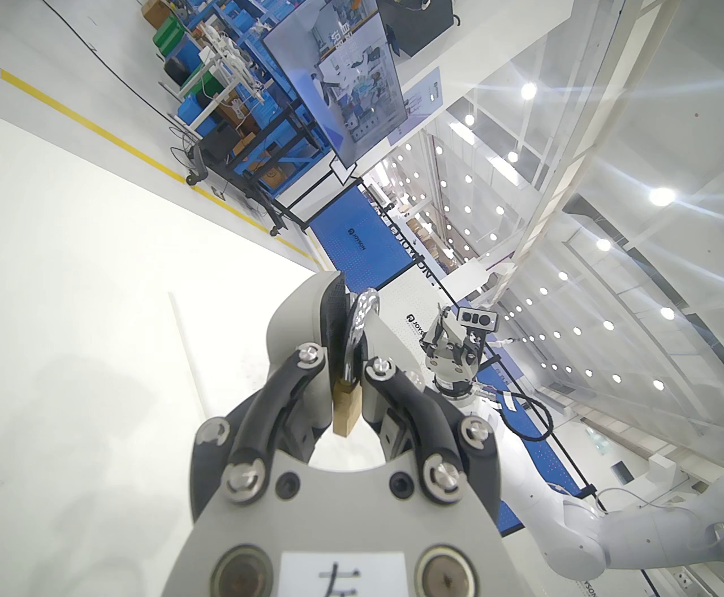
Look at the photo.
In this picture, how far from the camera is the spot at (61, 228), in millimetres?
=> 237 millimetres.
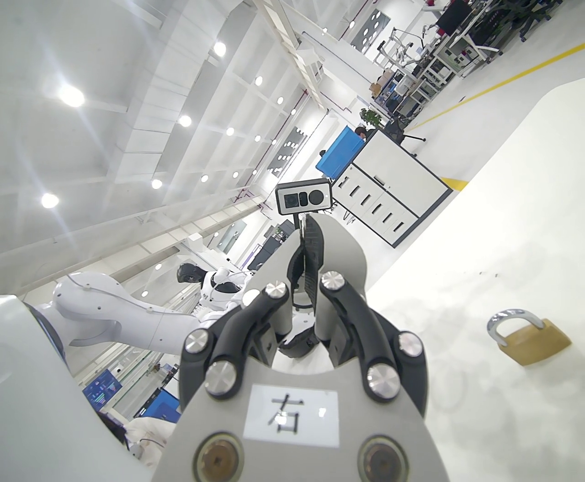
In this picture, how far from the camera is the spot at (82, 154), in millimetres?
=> 2722 millimetres.
